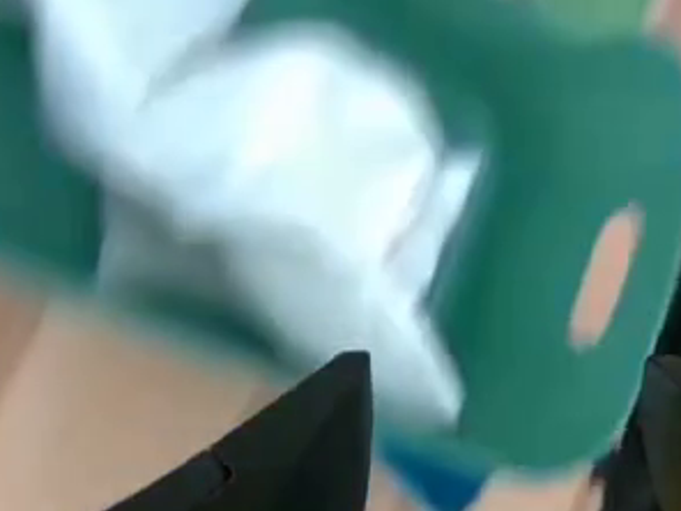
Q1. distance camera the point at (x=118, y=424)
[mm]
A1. Approximately 302 mm

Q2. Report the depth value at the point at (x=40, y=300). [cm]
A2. Approximately 29.0 cm

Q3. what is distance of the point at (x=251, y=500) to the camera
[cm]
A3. Approximately 6.5 cm

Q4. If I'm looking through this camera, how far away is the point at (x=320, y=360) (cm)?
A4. Approximately 25.3 cm

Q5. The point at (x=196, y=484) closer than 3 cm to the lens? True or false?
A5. False

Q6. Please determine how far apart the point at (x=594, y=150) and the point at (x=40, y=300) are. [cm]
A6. Approximately 23.6 cm

